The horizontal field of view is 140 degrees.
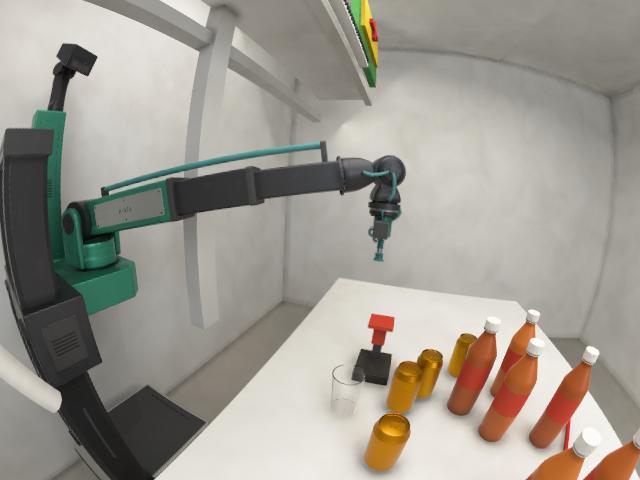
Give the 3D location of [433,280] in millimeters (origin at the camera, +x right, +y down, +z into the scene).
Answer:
(1003, 358, 2147)

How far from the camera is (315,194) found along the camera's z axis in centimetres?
235.9

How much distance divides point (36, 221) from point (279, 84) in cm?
103.3

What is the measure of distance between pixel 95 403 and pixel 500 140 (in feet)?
9.120

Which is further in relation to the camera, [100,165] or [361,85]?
[361,85]

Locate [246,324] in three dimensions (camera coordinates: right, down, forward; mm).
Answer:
(-604, 694, 2018)

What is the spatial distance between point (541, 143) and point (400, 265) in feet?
5.750

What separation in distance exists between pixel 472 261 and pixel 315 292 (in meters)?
1.501

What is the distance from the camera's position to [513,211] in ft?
5.960

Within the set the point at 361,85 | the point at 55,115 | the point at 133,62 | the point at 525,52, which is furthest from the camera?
the point at 525,52

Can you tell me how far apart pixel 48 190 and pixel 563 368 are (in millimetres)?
1680

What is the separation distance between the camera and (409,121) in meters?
1.983

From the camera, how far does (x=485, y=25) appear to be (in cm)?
117.3

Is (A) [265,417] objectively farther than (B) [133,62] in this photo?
No

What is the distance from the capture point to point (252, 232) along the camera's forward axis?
1969 millimetres

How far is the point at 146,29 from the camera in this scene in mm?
724

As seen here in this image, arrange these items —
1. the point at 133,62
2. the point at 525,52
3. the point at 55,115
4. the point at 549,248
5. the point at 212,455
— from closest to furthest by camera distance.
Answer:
the point at 212,455
the point at 55,115
the point at 133,62
the point at 525,52
the point at 549,248

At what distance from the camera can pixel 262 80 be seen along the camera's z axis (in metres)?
0.890

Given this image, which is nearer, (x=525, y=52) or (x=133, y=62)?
(x=133, y=62)

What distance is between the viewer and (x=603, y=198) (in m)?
1.428

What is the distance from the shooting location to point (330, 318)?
909 mm

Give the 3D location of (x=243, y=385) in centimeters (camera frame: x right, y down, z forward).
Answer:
(-46.6, 88.7, 138.1)

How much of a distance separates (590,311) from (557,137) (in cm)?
178.6
